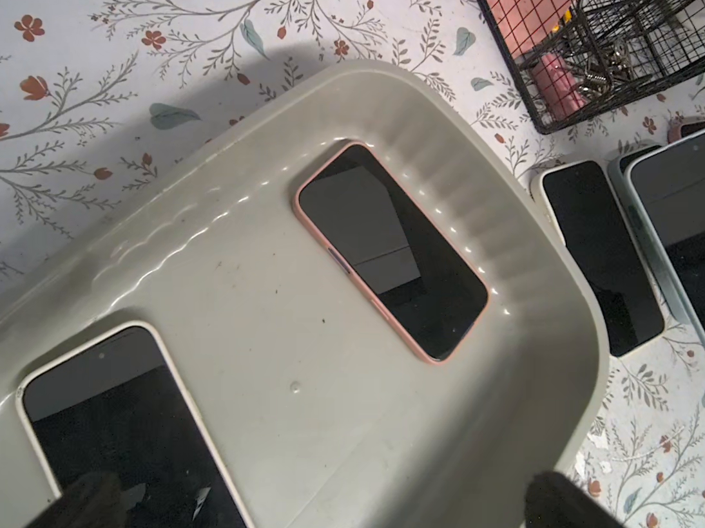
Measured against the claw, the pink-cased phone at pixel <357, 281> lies right.
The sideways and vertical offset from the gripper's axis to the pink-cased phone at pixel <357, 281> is 3 centimetres to the right and 6 centimetres down.
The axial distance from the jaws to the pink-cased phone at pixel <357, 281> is 19 centimetres.
